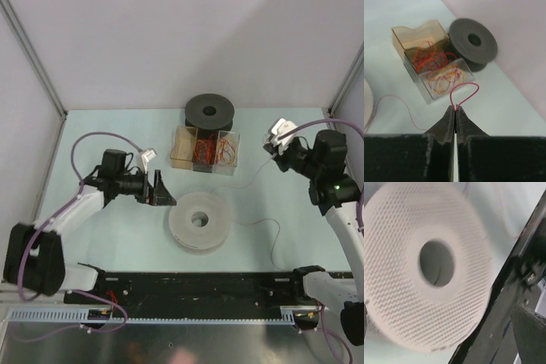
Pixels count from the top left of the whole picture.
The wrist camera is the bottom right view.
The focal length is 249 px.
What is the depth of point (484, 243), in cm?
34.0
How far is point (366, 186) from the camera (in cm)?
30.1
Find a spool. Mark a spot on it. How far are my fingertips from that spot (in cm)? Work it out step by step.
Where the fingertips would meet: at (438, 309), depth ≈ 14.9 cm
Spool: at (395, 252), depth ≈ 24.5 cm
Ahead = object depth - fingertip depth = 24.5 - 14.9 = 9.6 cm
Right of the fingertips ≈ -4.3 cm
Down from the fingertips ≈ -4.4 cm
Straight-line distance = √(ahead² + right² + down²) = √(9.6² + (-4.3)² + (-4.4)²) = 11.4 cm
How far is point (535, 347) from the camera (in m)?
0.113
